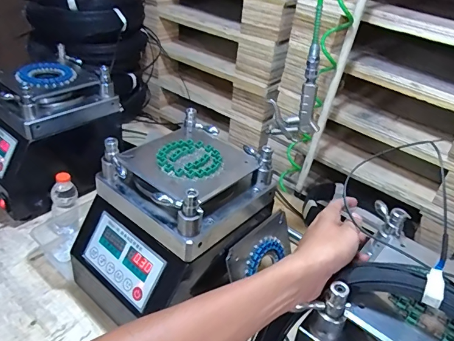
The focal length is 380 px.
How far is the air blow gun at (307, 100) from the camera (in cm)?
67.3
